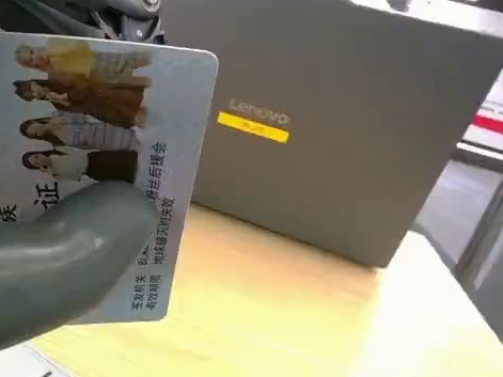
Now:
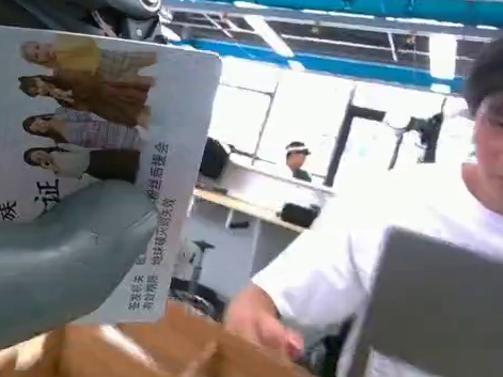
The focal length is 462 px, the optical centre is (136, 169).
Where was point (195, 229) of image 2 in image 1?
hidden
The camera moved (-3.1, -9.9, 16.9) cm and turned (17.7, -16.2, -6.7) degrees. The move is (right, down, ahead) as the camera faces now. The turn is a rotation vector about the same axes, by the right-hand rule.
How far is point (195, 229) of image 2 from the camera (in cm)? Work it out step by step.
Match in image 1: hidden, so can't triangulate
Depth by eye ≈ 284.0 cm
